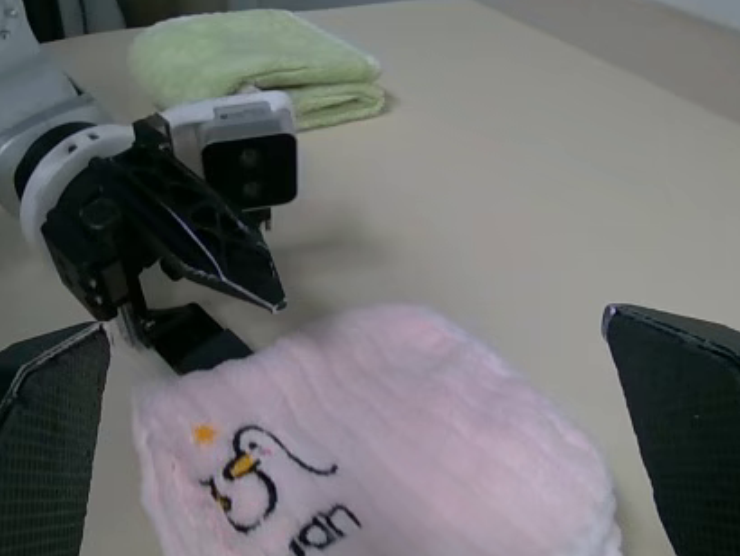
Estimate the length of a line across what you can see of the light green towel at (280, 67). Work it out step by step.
True size ≈ 17.5 cm
Endpoints: (132, 45), (374, 82)
Apparent size = √((374 - 132)² + (82 - 45)²) = 245 px
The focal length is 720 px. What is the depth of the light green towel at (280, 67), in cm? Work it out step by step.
Distance from the camera = focal length × true size / apparent size = 720 × 17.5 / 245 = 51.4 cm
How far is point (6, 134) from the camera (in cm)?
27.7
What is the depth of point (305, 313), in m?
0.33
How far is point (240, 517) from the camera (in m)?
0.23
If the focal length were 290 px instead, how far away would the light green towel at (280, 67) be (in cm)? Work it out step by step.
Distance from the camera = focal length × true size / apparent size = 290 × 17.5 / 245 = 20.7 cm
